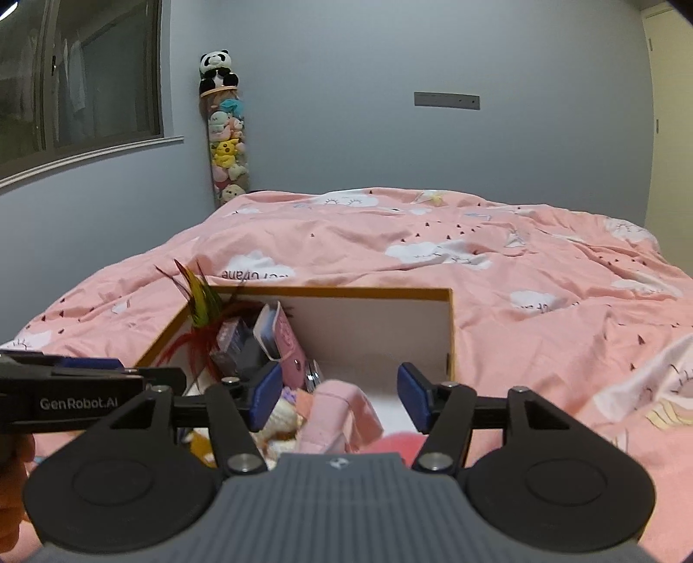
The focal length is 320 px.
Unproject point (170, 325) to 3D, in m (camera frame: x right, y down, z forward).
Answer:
(-0.191, 0.038, 0.328)

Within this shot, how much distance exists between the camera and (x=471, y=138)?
1.803 metres

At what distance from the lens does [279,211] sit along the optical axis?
1.059m

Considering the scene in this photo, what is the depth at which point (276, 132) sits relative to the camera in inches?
80.95

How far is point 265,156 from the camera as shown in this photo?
2.150m

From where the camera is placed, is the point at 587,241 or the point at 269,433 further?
the point at 587,241

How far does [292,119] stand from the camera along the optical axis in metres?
1.992

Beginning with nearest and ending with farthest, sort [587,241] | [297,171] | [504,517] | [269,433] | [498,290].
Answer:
[504,517], [269,433], [498,290], [587,241], [297,171]

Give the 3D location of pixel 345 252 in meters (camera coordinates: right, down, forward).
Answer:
(0.009, -0.076, 0.636)

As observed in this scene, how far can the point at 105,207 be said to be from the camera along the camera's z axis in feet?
4.237

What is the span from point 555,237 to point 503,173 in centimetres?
127.0

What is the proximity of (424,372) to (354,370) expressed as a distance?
82 mm

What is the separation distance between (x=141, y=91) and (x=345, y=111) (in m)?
1.353

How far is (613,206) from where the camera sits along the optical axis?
1.670 metres

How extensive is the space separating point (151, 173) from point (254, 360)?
1795 mm

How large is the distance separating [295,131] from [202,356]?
6.678 feet

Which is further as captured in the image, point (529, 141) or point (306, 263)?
point (529, 141)

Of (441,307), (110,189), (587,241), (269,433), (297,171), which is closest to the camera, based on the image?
(269,433)

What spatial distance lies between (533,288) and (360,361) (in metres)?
0.401

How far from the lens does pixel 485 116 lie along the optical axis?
1711 mm

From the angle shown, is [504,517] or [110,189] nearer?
[504,517]

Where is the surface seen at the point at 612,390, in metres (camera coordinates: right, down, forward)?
(0.264, 0.097, 0.222)

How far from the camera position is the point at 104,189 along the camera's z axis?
1265 mm
